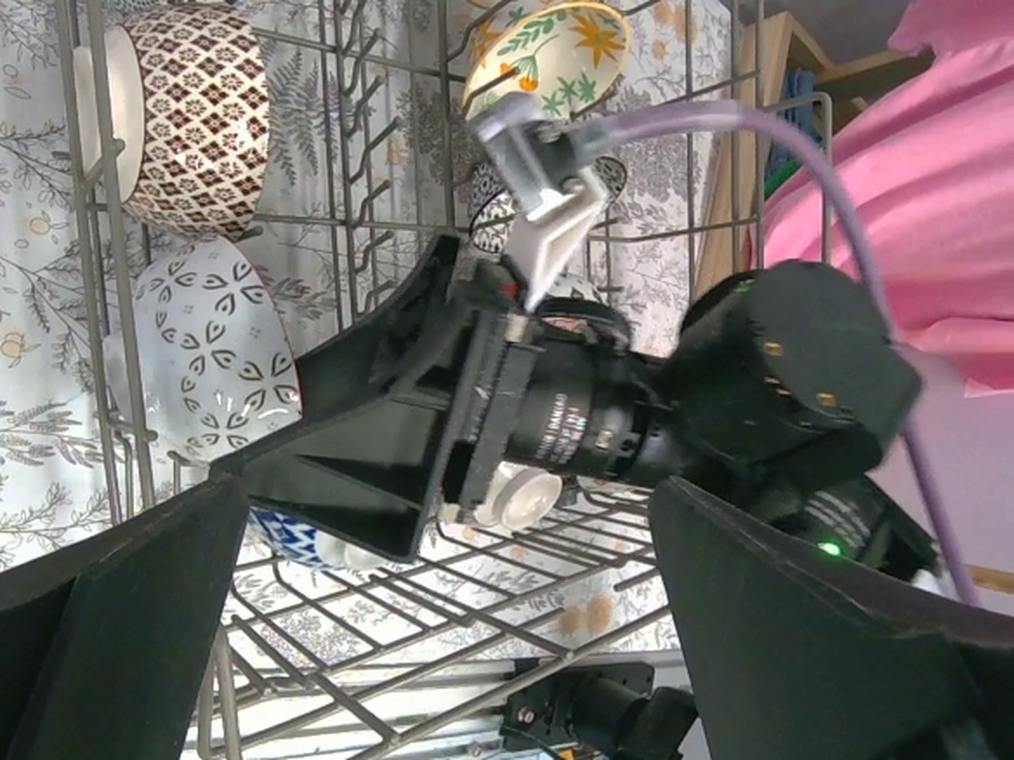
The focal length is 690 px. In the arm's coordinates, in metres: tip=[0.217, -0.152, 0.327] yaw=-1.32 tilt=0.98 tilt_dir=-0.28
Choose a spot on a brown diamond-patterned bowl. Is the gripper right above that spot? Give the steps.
Brown diamond-patterned bowl: at (190, 92)
Spot straight below the gripper: (194, 425)
Offset right in the image ≈ 0.003 m
Offset up in the image ≈ 0.139 m
Image right, in the arm's axes = (cos(yaw), sin(yaw)) = (cos(-1.32), sin(-1.32)) = (0.248, -0.969)
Image up, in the arm's axes = (-sin(yaw), cos(yaw)) = (0.969, 0.248)
Move = offset right × image right + offset up × image up = 0.003 × (0.248, -0.969) + 0.139 × (0.969, 0.248) = (0.135, 0.032) m
New position = tip + move = (0.217, -0.152) + (0.135, 0.032) = (0.352, -0.120) m
Length of the move = √(0.135² + 0.032²) = 0.139 m
Lined up (within 0.02 m)? 0.139 ≥ 0.02, so no
